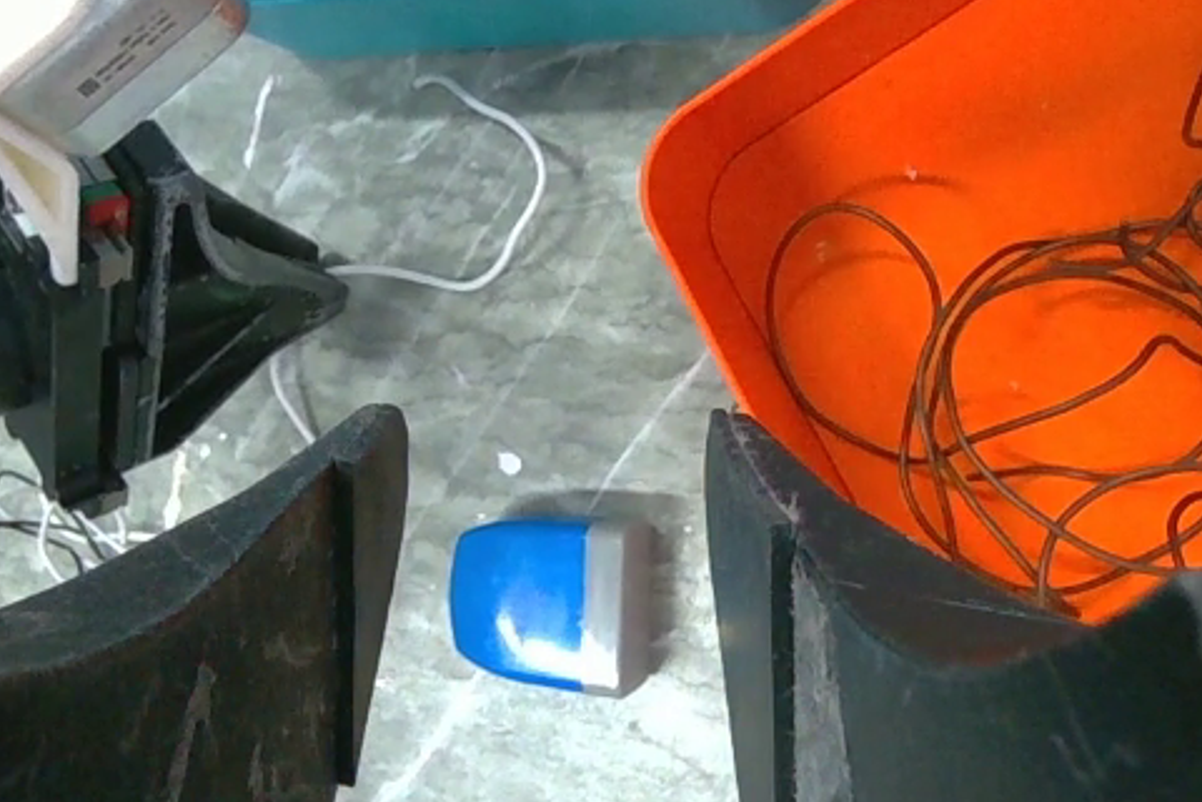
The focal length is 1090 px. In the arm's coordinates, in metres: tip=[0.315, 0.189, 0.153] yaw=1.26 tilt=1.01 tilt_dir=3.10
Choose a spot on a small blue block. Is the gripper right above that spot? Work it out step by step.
Small blue block: at (549, 575)
Spot straight below the gripper: (791, 419)
Error right in the image ≈ -0.059 m
Error up in the image ≈ -0.040 m
Image right, in the arm's axes = (cos(yaw), sin(yaw)) = (cos(1.26), sin(1.26)) = (0.306, 0.952)
Image up, in the arm's axes = (-sin(yaw), cos(yaw)) = (-0.952, 0.306)
Move = error right · image right + error up · image up = -0.059 · (0.306, 0.952) + (-0.040) · (-0.952, 0.306) = (0.020, -0.068) m
New position = tip + move = (0.315, 0.189) + (0.020, -0.068) = (0.335, 0.121) m
Distance to move = √(0.020² + (-0.068)²) = 0.071 m
Lined up (within 0.02 m)? 0.071 ≥ 0.02, so no
